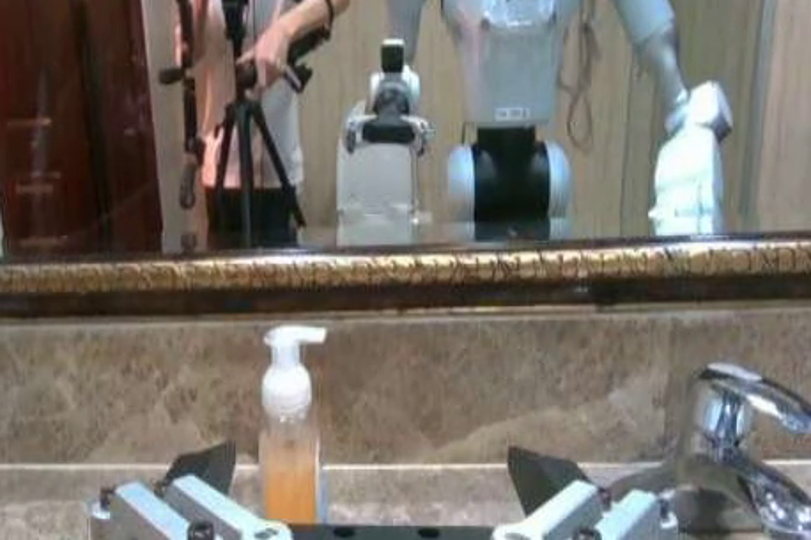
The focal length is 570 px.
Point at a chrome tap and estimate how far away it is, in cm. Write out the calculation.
Position in the image: (719, 489)
Opposite edges: (704, 531), (773, 384)
Apparent size = √((773 - 704)² + (531 - 384)²) = 162 px
Real size ≈ 12.6 cm
Distance from the camera = focal length × real size / apparent size = 570 × 12.6 / 162 = 44.3 cm
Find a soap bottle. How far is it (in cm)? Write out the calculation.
Position in the image: (291, 436)
Opposite edges: (265, 423), (316, 425)
Apparent size = √((316 - 265)² + (425 - 423)²) = 51 px
Real size ≈ 4.3 cm
Distance from the camera = focal length × real size / apparent size = 570 × 4.3 / 51 = 48.1 cm
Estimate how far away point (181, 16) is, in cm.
157.8
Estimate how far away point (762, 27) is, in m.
2.070
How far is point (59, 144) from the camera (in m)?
1.927
